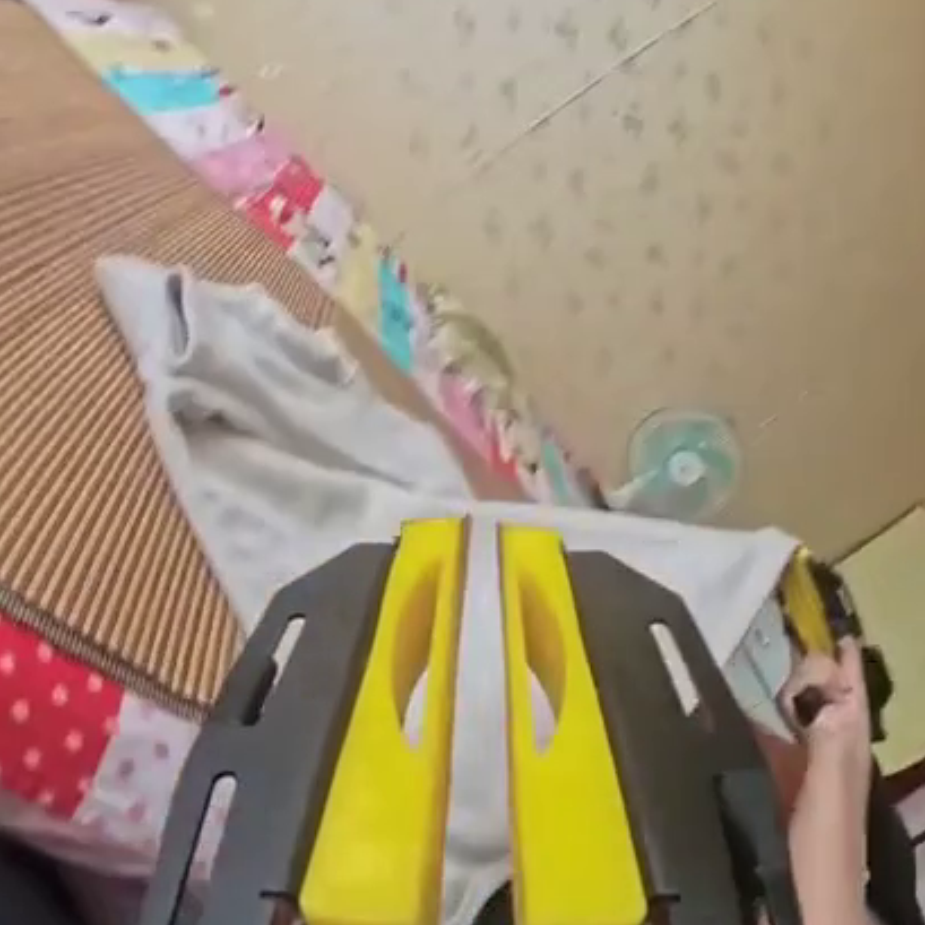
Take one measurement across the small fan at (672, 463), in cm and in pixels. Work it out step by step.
True span ≈ 38.0 cm
Edge pixels: (630, 457), (741, 475)
Span in the image = √((741 - 630)² + (475 - 457)²) = 112 px
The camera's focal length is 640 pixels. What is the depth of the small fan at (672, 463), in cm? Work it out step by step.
Distance from the camera = focal length · true span / span in the image = 640 · 38.0 / 112 = 217.1 cm
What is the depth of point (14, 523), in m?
0.294
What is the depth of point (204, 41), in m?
1.346
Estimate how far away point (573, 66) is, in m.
1.551
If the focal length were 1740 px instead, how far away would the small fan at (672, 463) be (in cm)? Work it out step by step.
Distance from the camera = focal length · true span / span in the image = 1740 · 38.0 / 112 = 590.4 cm
